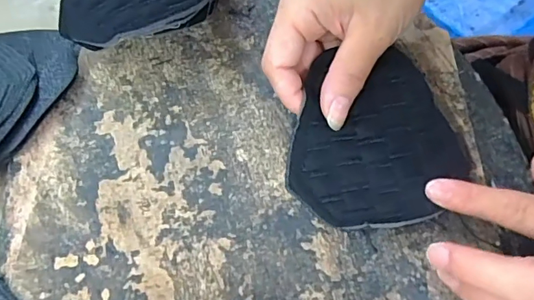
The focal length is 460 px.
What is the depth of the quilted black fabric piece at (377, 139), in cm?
25.7
